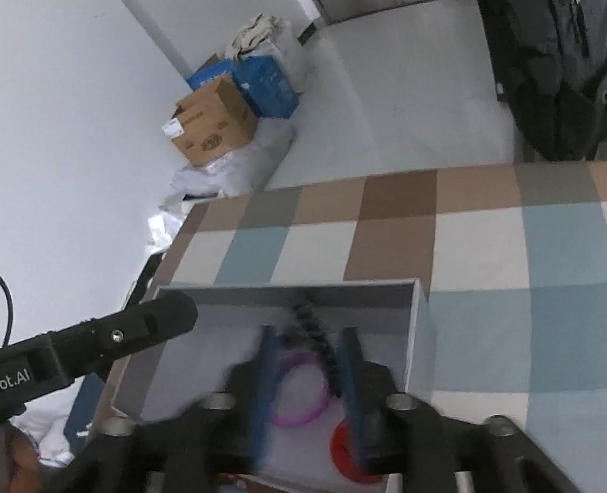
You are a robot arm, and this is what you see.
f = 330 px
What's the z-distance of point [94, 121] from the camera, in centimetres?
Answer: 87.2 centimetres.
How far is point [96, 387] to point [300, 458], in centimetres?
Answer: 87.0 centimetres.
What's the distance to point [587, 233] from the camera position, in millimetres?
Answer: 153 millimetres.
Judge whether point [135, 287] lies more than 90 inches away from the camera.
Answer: No.
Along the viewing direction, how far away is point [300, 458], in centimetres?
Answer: 16.1 centimetres.
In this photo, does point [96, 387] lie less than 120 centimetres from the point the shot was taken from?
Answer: Yes.
